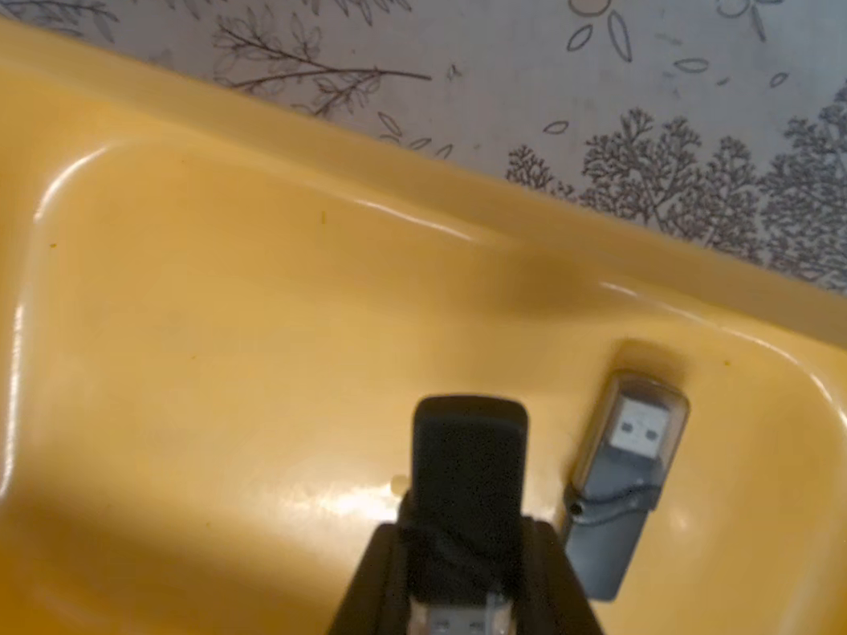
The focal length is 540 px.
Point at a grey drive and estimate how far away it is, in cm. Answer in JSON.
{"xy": [616, 494], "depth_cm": 12.8}
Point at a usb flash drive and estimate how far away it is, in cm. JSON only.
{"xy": [462, 633], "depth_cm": 8.3}
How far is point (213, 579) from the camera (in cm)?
15.1
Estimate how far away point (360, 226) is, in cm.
13.3
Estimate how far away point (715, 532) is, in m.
0.14
